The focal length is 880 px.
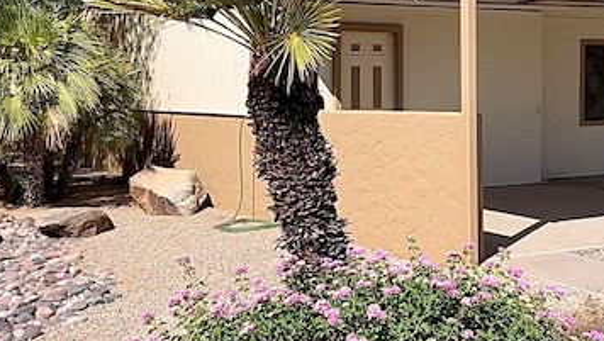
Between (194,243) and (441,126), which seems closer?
(441,126)

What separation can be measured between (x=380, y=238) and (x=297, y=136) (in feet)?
7.22

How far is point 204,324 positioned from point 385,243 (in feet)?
17.3

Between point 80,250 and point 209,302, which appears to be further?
point 80,250

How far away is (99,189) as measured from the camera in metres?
13.6

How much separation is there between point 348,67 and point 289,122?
4655 mm

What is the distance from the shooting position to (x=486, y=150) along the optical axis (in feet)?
41.9

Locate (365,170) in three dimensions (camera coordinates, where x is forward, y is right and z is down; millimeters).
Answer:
(8758, 634, 0)

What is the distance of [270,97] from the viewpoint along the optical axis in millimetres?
6672

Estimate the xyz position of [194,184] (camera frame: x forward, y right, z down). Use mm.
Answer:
(11628, -1399, 174)

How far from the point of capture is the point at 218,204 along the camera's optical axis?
11.8 m

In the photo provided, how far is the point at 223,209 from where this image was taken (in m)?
11.6

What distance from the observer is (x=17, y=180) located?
40.0 feet

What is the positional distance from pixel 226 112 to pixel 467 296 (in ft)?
28.8

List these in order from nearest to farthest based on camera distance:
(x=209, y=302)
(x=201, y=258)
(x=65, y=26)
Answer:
(x=209, y=302), (x=201, y=258), (x=65, y=26)

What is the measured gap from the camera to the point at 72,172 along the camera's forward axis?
14368 millimetres

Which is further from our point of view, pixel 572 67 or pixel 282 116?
pixel 572 67

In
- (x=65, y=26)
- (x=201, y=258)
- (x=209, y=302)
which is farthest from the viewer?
(x=65, y=26)

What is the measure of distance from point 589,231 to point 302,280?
5992 mm

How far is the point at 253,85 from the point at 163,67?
289 inches

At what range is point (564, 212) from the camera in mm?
10343

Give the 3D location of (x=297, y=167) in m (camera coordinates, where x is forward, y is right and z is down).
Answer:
(6.75, -0.03, -0.03)

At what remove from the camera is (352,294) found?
10.8 feet
